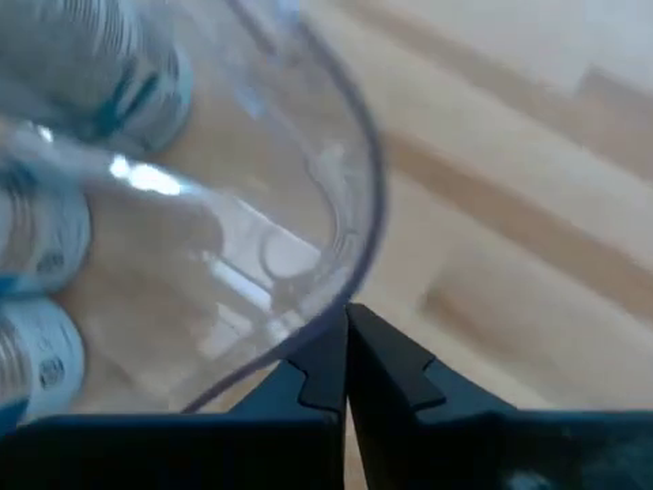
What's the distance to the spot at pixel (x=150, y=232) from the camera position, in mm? approx. 187 millimeters
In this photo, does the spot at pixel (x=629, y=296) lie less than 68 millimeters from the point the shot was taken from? nope
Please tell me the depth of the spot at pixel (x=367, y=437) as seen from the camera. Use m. approx. 0.083 meters
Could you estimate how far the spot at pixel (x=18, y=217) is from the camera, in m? approx. 0.152 meters
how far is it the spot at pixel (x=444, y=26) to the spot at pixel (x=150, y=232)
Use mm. approx. 146 millimeters
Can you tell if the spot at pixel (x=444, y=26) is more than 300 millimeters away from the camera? nope
